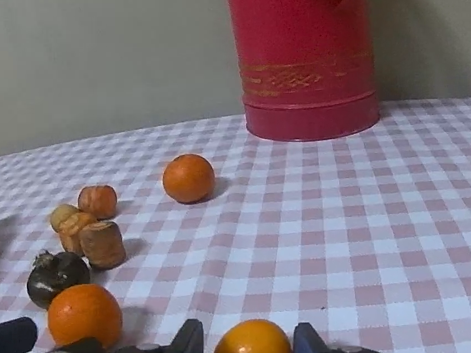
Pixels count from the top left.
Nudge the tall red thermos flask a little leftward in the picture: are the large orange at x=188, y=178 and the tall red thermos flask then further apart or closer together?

Closer together.

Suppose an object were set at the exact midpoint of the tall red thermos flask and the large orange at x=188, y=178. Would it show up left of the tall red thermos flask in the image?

Yes.

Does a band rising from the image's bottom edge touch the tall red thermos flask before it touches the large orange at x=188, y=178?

No.

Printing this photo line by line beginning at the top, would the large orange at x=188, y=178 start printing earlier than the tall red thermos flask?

No.

